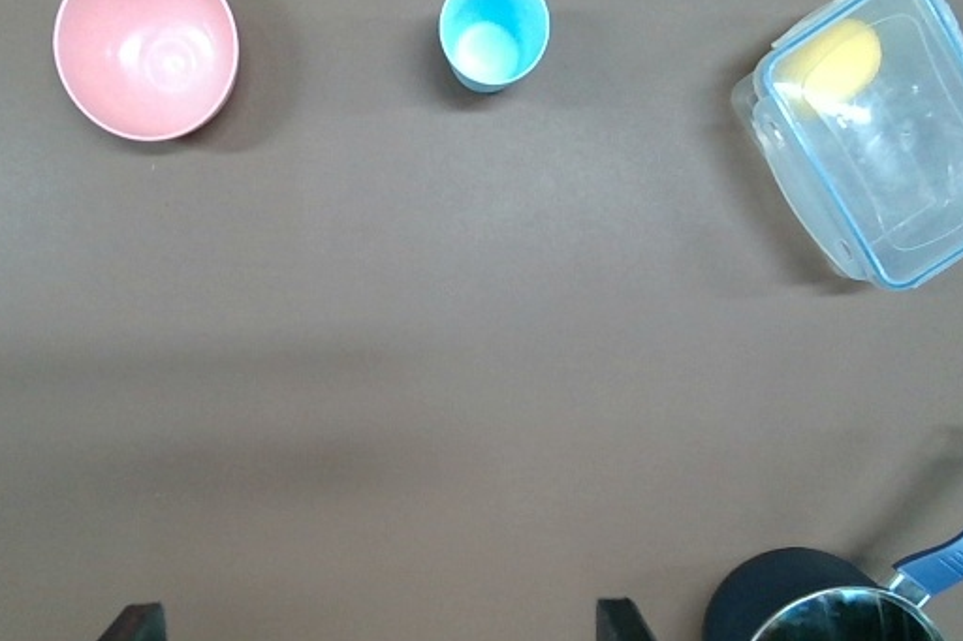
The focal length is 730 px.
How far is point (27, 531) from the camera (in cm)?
62.9
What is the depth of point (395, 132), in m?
0.584
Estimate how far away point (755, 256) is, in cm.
59.6
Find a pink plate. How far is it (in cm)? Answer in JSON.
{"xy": [147, 51], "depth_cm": 56.3}
